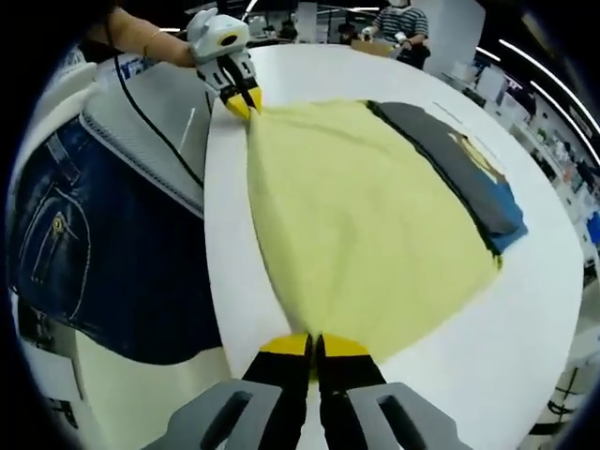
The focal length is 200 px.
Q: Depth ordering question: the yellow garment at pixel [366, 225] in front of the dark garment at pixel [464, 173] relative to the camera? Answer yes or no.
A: yes
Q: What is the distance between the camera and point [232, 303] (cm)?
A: 13.3 cm
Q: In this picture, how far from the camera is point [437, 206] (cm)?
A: 17.3 cm
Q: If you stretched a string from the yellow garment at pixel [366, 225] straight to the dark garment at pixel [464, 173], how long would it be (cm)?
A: 18.4 cm
